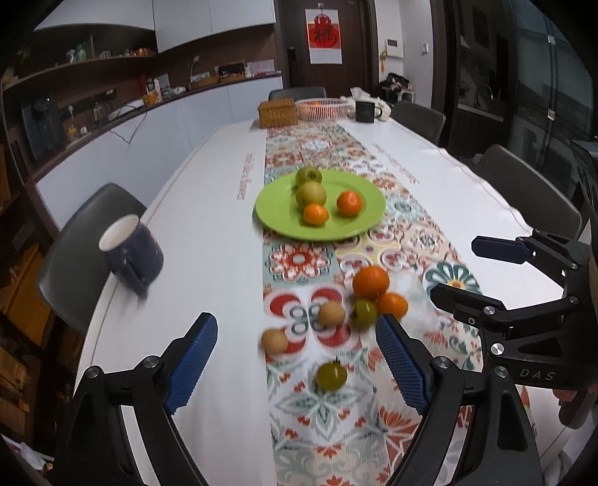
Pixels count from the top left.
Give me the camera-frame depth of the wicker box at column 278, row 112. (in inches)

31.6 inches

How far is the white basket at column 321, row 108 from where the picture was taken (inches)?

33.0 inches

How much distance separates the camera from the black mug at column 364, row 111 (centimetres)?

79.8 centimetres

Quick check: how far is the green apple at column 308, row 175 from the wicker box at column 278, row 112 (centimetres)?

60.2 centimetres

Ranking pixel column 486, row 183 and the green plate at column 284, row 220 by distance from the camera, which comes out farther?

Pixel column 486, row 183

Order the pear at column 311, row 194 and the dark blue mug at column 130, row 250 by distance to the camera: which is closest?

The dark blue mug

